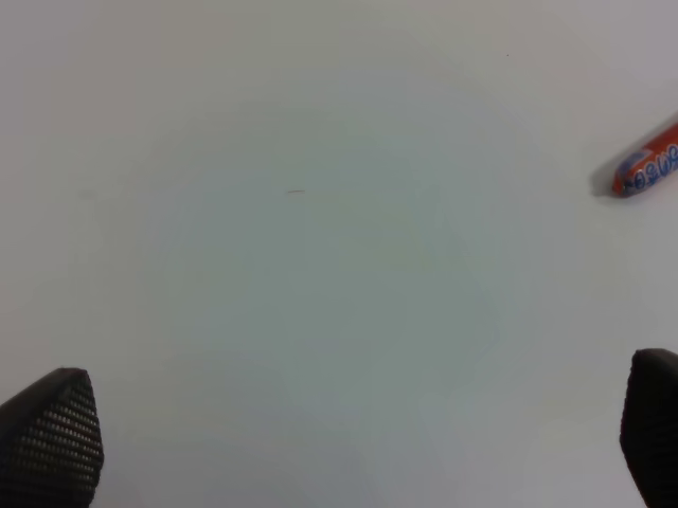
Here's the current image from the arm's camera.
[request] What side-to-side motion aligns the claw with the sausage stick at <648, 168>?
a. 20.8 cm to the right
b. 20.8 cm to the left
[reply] a.
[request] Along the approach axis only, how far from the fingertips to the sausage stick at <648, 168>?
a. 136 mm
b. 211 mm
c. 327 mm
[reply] c.
